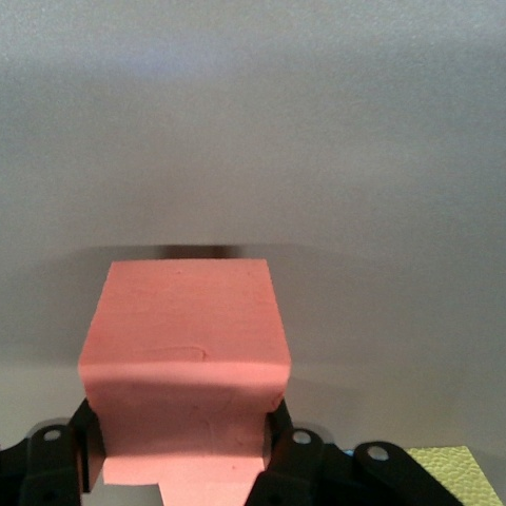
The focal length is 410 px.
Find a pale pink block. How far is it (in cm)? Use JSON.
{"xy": [185, 358], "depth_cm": 12.3}
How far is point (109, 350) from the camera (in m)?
0.124
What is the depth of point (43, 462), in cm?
10.0
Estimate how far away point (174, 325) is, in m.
0.134
